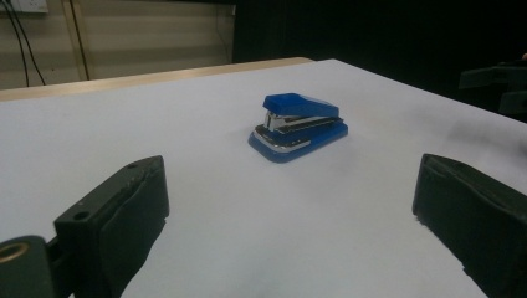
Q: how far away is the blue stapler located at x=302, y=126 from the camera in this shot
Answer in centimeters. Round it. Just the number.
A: 31
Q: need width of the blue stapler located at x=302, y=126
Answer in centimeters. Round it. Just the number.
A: 7
